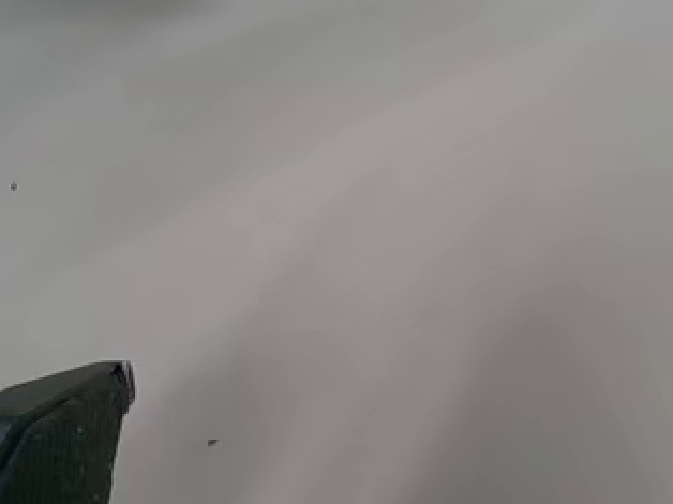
1. Can you measure the point at <382, 434> to the point at <136, 3>? Report lengths in inches.
Roughly 6.4 in
2. Can you measure the point at <247, 348> to the point at <350, 221>? Report lengths in inches.
Roughly 1.5 in
3. Can you measure the point at <446, 239> to the point at <298, 230>? Report lengths in inches.
Roughly 1.1 in
4. How much further from the camera does the point at <350, 221> appear to be than the point at <247, 348>? Report lengths in inches.
Roughly 1.0 in
5. Can you tell how far the point at <298, 230> is from the camera? Report lengths in inches.
Roughly 6.5 in
6. Is the gap between the camera and the point at <446, 239> smaller than 4 in?
No
7. Compare the depth of the point at <382, 434> and the point at <136, 3>. Which is farther?
The point at <136, 3>
8. Can you tell how far the point at <479, 329> is from the camera? Report lengths in inches.
Roughly 5.6 in
